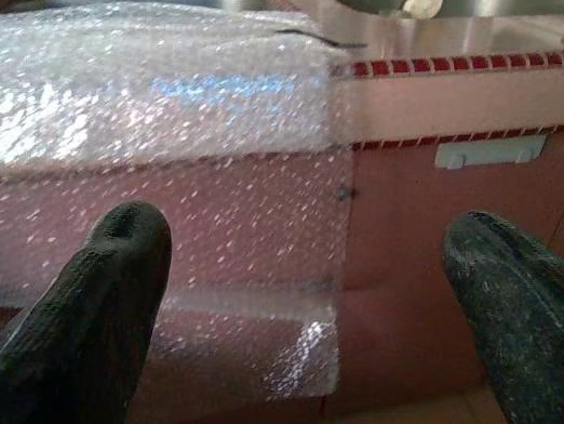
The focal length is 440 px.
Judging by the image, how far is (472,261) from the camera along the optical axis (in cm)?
9.0

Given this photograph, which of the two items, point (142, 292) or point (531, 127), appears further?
point (531, 127)

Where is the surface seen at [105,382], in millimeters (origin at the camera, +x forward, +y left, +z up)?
(67, 27, -26)

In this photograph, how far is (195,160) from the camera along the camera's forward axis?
1.149ft

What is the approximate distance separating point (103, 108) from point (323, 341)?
0.394 m

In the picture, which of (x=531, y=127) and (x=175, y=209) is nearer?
(x=175, y=209)

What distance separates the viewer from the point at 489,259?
84 millimetres

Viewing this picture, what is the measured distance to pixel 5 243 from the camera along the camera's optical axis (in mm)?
394

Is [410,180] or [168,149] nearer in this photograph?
[168,149]

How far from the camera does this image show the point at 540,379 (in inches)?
2.69

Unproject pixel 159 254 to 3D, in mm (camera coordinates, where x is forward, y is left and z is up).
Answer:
(92, 26, -9)

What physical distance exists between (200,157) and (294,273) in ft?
0.561

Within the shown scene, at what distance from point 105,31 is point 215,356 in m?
0.404

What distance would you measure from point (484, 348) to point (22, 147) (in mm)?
338

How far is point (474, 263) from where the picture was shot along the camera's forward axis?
0.089 meters

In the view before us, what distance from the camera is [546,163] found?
54.7cm

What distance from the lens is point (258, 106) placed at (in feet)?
1.116
